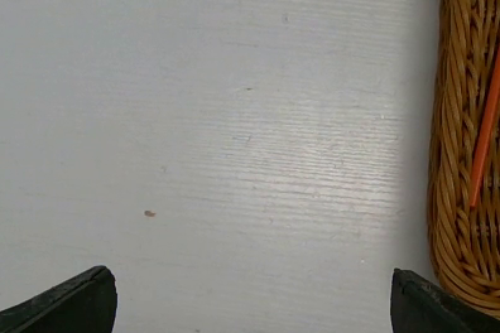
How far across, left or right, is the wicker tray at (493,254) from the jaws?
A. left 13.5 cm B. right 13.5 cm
B. right 13.5 cm
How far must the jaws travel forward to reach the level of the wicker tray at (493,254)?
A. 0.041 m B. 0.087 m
B. 0.087 m
